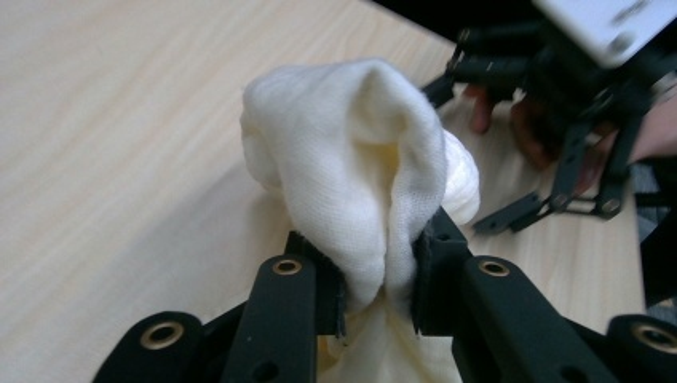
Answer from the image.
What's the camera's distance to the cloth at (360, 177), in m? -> Roughly 0.079 m
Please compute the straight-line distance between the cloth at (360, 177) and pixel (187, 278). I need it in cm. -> Roughly 12.3 cm
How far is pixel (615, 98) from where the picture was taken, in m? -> Roughly 0.175 m
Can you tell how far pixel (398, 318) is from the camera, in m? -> Roughly 0.087 m
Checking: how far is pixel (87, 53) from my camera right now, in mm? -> Roughly 223 mm
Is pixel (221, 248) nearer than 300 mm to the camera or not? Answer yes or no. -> Yes
